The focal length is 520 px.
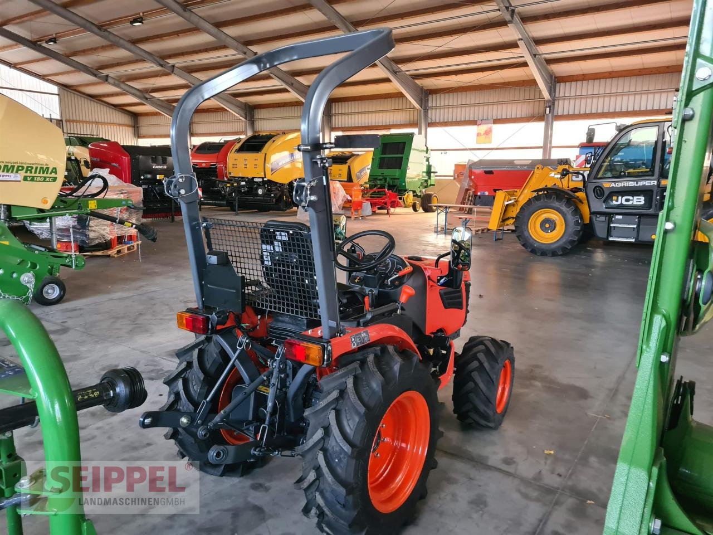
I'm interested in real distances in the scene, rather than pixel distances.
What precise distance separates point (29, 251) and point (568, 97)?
16.7 meters

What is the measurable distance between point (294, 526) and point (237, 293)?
3.48ft

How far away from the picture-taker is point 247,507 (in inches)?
94.6

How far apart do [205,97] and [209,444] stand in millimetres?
1654

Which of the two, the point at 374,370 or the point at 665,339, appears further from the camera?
the point at 374,370

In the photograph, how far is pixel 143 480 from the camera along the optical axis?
2.65 meters

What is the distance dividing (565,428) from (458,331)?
2.81ft

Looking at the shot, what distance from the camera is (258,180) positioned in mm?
15133

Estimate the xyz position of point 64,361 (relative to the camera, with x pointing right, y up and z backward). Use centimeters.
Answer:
(-228, -74, -404)

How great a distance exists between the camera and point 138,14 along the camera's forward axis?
16.6 metres

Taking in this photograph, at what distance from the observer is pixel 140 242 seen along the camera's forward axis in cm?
969

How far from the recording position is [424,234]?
460 inches

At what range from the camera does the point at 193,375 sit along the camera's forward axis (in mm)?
2541

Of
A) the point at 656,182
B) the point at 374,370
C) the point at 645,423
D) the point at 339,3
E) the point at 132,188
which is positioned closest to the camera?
the point at 645,423

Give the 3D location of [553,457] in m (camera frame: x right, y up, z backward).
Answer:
(1.09, -1.05, -2.84)

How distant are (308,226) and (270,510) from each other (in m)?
1.35

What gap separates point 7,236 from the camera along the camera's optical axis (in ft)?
17.4

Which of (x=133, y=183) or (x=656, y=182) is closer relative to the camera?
(x=656, y=182)

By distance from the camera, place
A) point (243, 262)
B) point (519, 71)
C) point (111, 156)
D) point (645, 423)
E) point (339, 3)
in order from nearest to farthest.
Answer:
point (645, 423) < point (243, 262) < point (111, 156) < point (339, 3) < point (519, 71)

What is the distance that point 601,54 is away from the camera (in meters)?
15.5

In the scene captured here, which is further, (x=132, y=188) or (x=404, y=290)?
(x=132, y=188)

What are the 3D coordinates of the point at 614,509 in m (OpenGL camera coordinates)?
(0.64, -0.60, -1.28)

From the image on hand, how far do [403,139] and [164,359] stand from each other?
45.1ft
